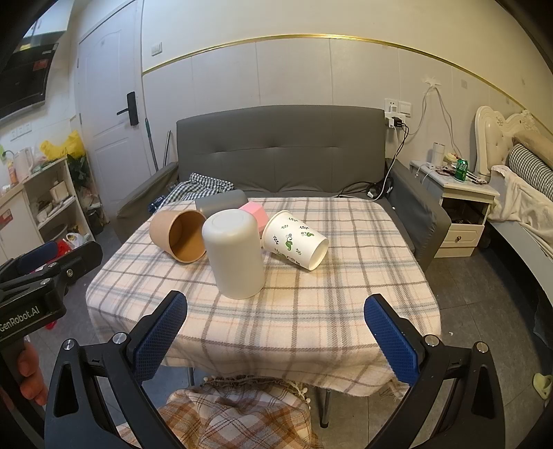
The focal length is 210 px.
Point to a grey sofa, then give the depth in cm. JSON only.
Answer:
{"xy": [283, 152], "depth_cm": 102.3}

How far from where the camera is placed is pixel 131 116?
3.514 ft

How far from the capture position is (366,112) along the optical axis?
878 millimetres

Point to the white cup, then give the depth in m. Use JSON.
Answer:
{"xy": [235, 256], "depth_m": 0.235}

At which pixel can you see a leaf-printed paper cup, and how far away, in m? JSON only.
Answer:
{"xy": [296, 240], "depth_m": 0.292}

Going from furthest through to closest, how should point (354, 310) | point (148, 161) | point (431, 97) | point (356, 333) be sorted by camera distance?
point (148, 161), point (431, 97), point (354, 310), point (356, 333)

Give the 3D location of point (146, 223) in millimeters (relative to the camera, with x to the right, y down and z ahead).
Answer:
(-330, -23, 472)

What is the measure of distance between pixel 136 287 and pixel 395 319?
13.94 inches

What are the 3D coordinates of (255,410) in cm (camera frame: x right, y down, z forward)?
(-3.2, 26.5, 23.4)

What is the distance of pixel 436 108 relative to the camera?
32.56 inches

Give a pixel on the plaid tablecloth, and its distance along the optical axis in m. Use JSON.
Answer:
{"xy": [311, 311], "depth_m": 0.248}

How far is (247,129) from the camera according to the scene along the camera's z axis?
1.006m

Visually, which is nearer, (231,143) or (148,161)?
(231,143)

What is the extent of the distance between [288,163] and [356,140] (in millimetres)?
370

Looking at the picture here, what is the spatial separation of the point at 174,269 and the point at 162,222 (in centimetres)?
8.0

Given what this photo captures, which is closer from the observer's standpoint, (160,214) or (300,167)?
(160,214)

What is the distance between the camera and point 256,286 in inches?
10.73

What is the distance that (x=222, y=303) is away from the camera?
0.265 meters

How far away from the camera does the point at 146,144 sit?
1210mm

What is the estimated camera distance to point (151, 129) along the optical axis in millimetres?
1137

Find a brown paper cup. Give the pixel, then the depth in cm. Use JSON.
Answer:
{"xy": [180, 235], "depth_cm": 39.3}

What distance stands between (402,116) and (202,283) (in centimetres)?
123.5
